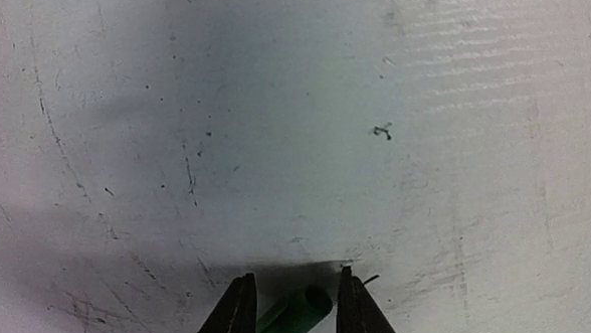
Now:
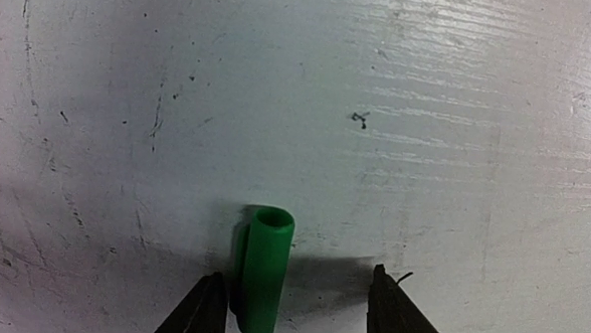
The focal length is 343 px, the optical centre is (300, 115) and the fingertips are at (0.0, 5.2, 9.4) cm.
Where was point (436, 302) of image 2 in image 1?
[507, 281]
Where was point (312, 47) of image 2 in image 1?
[313, 74]
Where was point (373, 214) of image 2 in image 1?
[421, 217]
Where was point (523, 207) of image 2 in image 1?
[579, 171]
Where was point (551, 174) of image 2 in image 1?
out of view
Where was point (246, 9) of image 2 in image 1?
[237, 55]
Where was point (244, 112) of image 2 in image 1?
[267, 153]
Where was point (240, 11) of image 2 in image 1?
[232, 59]
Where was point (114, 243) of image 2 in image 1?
[188, 289]
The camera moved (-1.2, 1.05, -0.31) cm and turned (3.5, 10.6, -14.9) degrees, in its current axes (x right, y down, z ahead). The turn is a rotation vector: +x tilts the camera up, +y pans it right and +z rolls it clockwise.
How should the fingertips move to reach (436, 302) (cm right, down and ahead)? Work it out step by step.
Same point in image 1: (507, 281)
Lens distortion: too large to triangulate
Estimated depth ≈ 9.9 cm
Right of the camera ≈ 4.7 cm
Down from the camera ≈ 6.4 cm
From the fingertips = (right, down, depth) − fingertips = (4.7, 6.4, 9.9) − (0.0, 5.2, 9.4) = (4.7, 1.2, 0.5) cm
Would closing now pinch that exact spot? maybe
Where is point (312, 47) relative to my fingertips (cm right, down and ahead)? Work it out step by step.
Same point in image 1: (313, 74)
Lens distortion: small
Corrected for the turn = (313, 74) rotated by (-3.5, -10.6, 14.9) degrees = (257, 91)
Parallax in x = 257 − 312 = -55 px
Pixels from centre = 257 − 300 = -43 px
Depth = (focal length × move right − pixels from centre × move ahead) ÷ parallax = (343 × (-1.2) − (-43) × (-0.31)) ÷ (-55) = (-411.6 − 13.33) ÷ (-55) = -424.93 ÷ (-55) = 7.7 cm
Right of the camera = (x − centre x) × depth ÷ focal length = (312 − 300) × 7.7 ÷ 343 = 0.3 cm
Down from the camera = (y − centre y) × depth ÷ focal length = (47 − 115) × 7.7 ÷ 343 = -1.5 cm
From the fingertips = (right, down, depth) − fingertips = (0.3, -1.5, 7.7) − (0.0, 5.2, 9.4) = (0.3, -6.7, -1.7) cm
Would closing now pinch that exact spot? no
